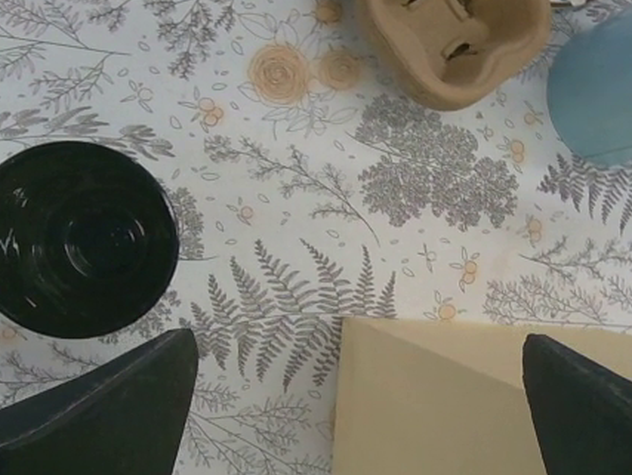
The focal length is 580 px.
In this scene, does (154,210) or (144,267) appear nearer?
(154,210)

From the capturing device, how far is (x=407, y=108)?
407 millimetres

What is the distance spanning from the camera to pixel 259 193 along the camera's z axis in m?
0.385

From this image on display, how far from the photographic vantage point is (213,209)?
379 millimetres

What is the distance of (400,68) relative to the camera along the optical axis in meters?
0.346

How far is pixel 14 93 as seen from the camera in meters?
0.359

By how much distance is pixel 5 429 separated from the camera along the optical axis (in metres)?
0.085

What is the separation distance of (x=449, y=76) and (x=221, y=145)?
0.500 feet

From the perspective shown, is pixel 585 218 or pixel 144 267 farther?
pixel 585 218

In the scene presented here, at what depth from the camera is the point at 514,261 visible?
420 mm

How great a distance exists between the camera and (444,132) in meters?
0.412

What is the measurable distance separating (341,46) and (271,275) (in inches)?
6.33

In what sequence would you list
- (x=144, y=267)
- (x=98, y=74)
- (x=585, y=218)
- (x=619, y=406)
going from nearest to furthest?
(x=619, y=406) → (x=144, y=267) → (x=98, y=74) → (x=585, y=218)

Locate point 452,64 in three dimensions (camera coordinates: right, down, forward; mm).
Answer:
(89, -113, 380)

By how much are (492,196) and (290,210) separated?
5.83 inches

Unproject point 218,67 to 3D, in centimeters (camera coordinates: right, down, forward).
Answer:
(-6.1, -10.8, 38.3)

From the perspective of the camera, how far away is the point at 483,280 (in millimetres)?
415

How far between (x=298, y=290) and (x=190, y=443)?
12.0 centimetres

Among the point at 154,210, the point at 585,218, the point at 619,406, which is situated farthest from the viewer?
the point at 585,218

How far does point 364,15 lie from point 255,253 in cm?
16.0

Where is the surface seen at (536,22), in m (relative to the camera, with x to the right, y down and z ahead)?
(0.135, -0.131, 0.353)

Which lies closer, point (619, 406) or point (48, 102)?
point (619, 406)

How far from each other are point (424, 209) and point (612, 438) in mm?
322
